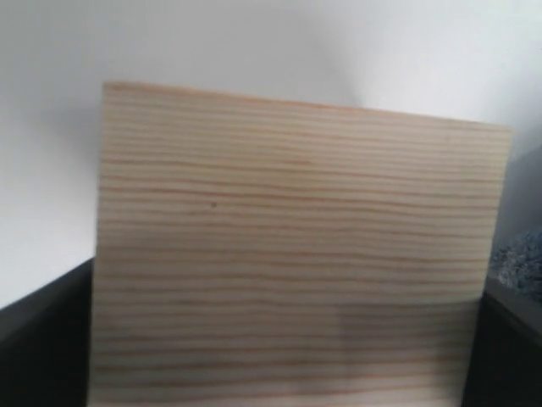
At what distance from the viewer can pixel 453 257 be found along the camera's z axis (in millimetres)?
80

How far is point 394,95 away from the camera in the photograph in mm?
164

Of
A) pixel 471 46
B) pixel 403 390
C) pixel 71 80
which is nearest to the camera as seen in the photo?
pixel 403 390

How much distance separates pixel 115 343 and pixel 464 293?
0.064 m

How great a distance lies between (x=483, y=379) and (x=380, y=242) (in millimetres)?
32

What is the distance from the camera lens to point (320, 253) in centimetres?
7.5

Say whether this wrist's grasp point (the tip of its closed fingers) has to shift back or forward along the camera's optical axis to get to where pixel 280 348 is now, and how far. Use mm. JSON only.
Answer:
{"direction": "back", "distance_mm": 46}

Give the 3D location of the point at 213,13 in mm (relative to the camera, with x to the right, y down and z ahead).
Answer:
(-20, -61, 148)

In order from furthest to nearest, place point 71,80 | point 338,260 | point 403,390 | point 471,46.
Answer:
point 471,46 > point 71,80 > point 338,260 > point 403,390

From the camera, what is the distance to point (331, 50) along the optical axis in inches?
6.19

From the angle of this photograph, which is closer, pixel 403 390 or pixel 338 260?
pixel 403 390

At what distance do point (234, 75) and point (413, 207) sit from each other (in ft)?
0.316

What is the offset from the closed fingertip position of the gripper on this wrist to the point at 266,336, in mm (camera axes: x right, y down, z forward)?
(-2, -7, -46)

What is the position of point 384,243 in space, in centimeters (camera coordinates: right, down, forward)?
(2.1, 1.1, 7.7)

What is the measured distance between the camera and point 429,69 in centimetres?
16.5

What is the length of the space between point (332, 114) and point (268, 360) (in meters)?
0.045

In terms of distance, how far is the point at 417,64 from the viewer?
0.537 ft

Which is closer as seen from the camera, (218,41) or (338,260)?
(338,260)

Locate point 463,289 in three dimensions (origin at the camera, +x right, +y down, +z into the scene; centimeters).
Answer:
(3.7, 2.0, 8.1)

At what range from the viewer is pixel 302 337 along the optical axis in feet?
0.245

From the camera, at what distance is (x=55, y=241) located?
0.152 meters

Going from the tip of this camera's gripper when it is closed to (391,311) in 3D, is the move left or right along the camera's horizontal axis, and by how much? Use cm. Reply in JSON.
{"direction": "right", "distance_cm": 2.1}

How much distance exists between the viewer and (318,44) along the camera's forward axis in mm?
156

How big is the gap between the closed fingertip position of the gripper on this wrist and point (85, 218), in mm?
79

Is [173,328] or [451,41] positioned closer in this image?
[173,328]
